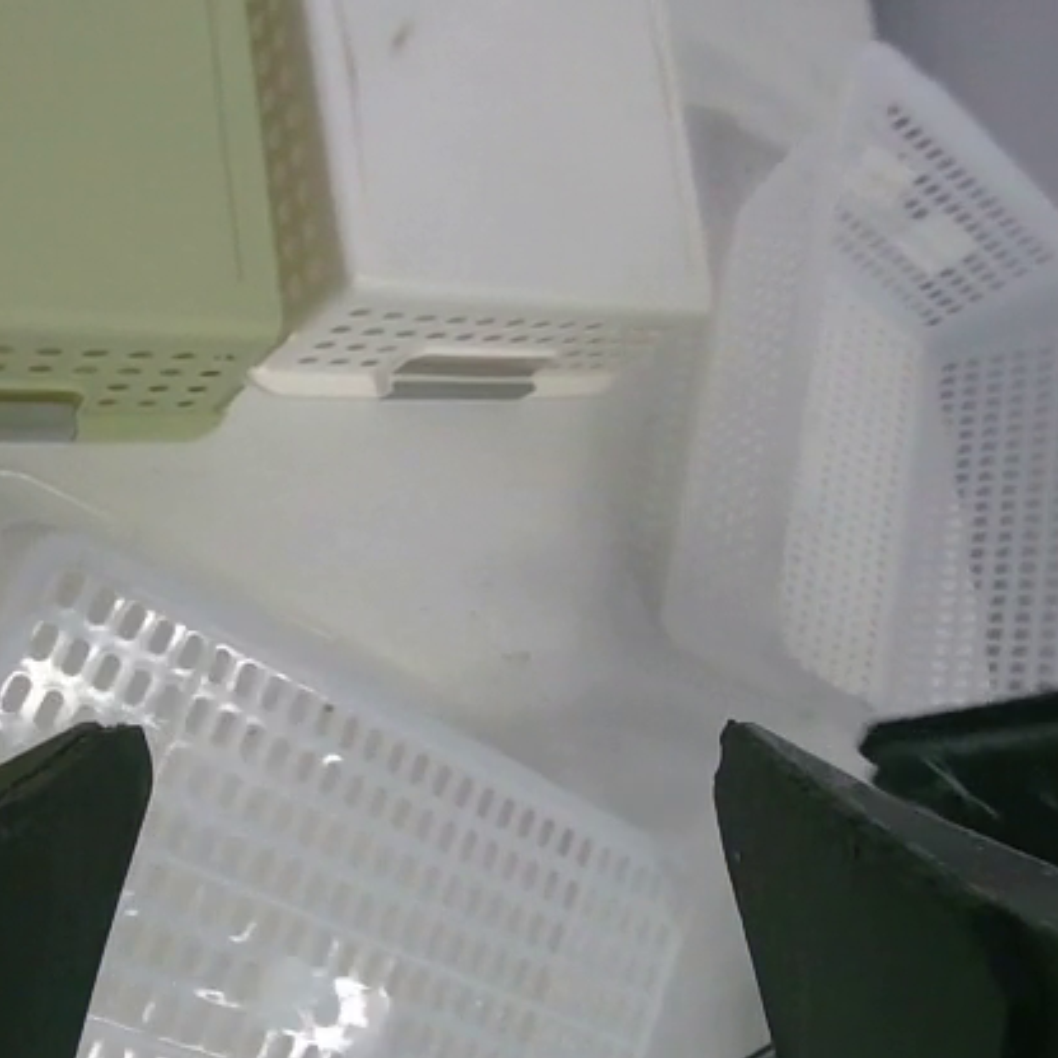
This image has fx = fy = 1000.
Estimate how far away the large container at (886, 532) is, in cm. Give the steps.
True size ≈ 33.2 cm
Opposite edges: (854, 700), (984, 133)
Apparent size = sqrt((984 - 854)^2 + (700 - 133)^2) = 582 px
Depth = focal length * true size / apparent size = 1000 * 33.2 / 582 = 57.0 cm
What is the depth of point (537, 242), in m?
0.392
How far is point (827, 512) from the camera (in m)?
0.595
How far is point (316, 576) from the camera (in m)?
0.423
